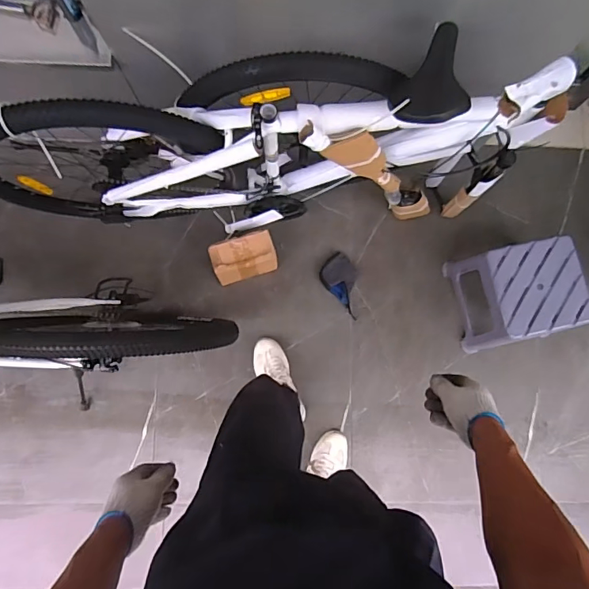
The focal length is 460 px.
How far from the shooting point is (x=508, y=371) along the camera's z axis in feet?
4.588

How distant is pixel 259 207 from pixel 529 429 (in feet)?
3.476

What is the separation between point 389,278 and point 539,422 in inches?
25.39

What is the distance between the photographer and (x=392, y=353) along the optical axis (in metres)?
1.434

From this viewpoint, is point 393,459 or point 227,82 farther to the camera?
point 393,459

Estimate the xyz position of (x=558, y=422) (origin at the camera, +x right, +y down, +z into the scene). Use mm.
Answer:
(831, 403, 1419)

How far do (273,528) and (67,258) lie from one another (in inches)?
46.80

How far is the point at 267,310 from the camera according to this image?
1.437 meters

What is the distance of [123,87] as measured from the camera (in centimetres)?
115.5

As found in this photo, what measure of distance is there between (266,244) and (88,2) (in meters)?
0.669

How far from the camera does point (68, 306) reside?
1.106m

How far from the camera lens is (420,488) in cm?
137.8

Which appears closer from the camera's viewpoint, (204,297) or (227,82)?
(227,82)

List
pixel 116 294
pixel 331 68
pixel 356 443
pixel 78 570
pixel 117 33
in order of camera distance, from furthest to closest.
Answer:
pixel 356 443, pixel 116 294, pixel 117 33, pixel 331 68, pixel 78 570

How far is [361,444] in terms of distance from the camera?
138.3 centimetres

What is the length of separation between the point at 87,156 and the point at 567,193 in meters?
1.453

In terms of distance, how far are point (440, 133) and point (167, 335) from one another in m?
0.806

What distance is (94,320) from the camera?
1107mm

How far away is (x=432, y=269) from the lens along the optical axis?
1493mm

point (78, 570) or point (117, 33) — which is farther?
point (117, 33)

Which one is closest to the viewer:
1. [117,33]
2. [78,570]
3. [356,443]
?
[78,570]

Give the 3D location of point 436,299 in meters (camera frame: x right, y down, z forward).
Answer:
(0.459, 0.018, 1.475)

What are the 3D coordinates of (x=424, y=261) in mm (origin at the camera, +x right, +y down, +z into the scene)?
(428, -107, 1501)
